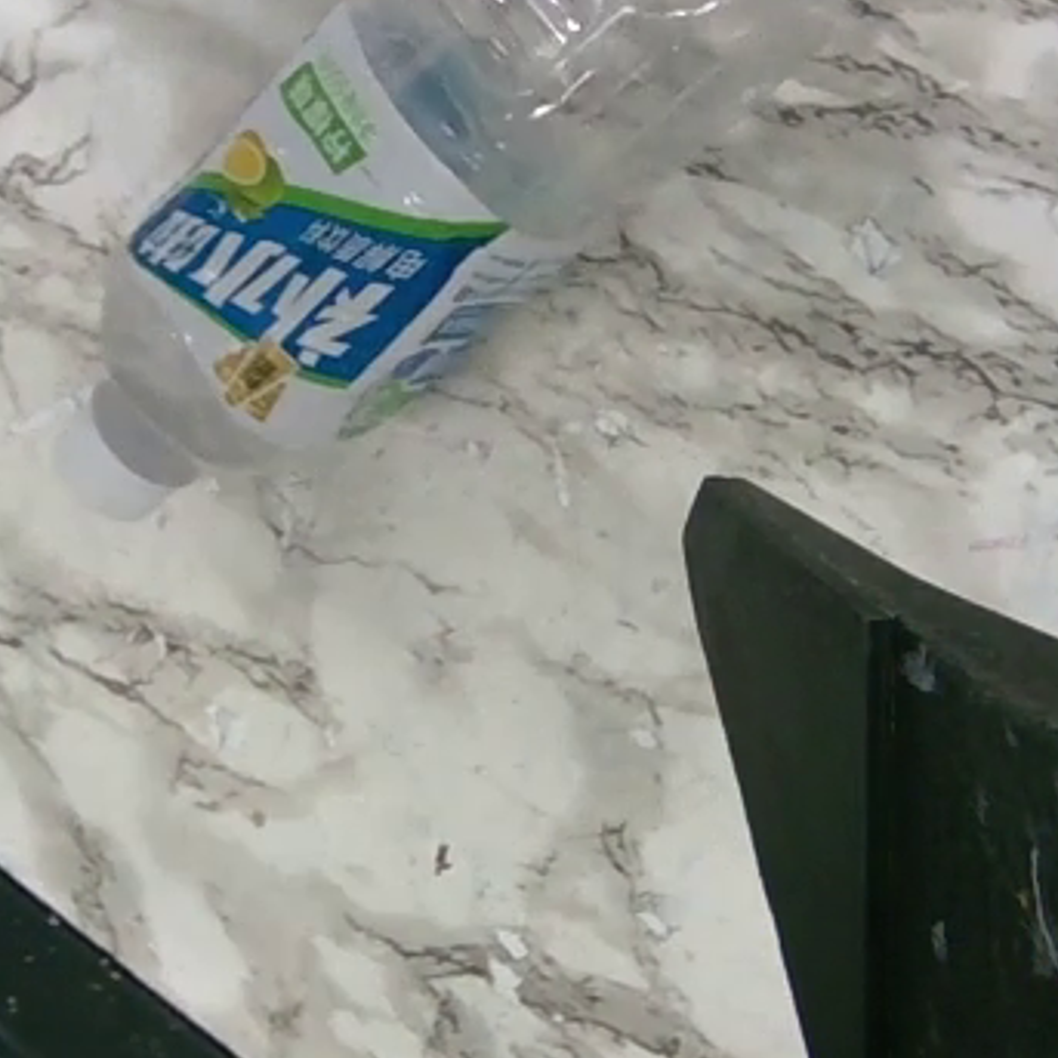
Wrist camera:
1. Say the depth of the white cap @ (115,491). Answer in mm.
The white cap @ (115,491) sits about 353 mm away.
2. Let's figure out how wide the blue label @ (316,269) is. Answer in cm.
It's about 3.3 cm across.
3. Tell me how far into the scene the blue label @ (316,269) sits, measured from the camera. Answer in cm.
The blue label @ (316,269) sits about 26.1 cm away.
